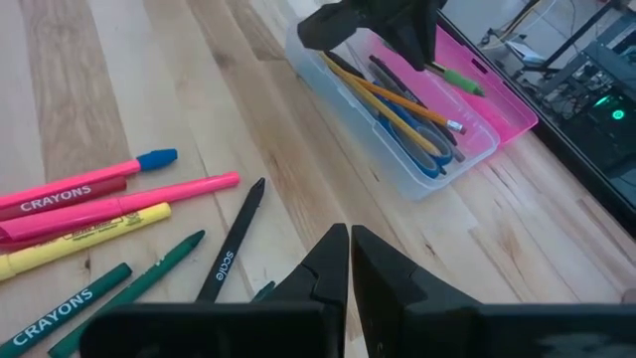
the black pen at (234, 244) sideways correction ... 6 centimeters left
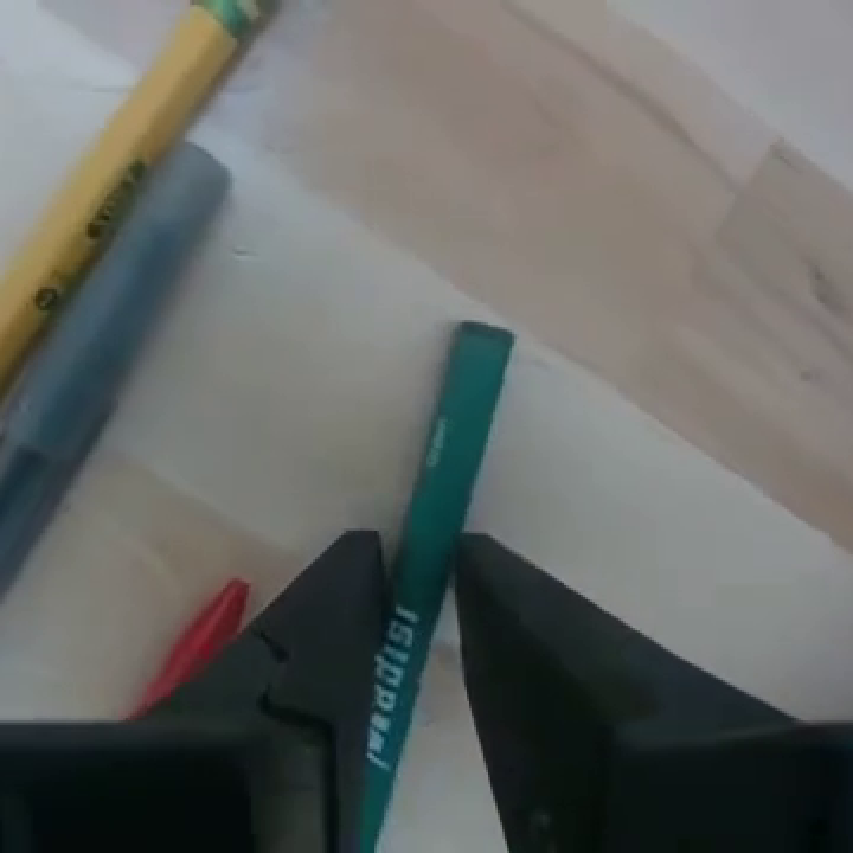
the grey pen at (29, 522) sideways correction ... 5 centimeters left
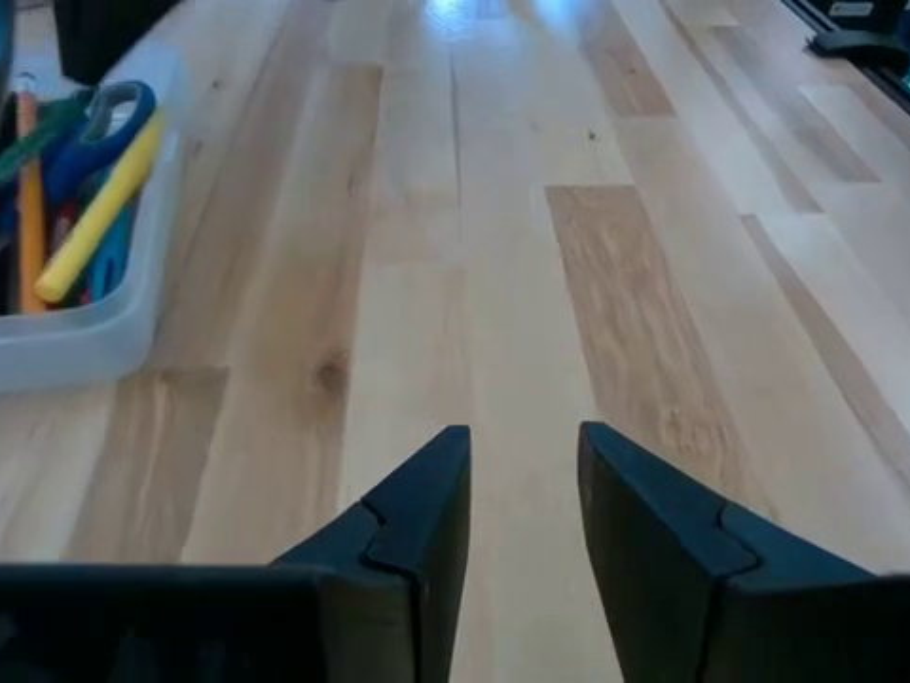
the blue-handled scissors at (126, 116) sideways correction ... 18 centimeters left
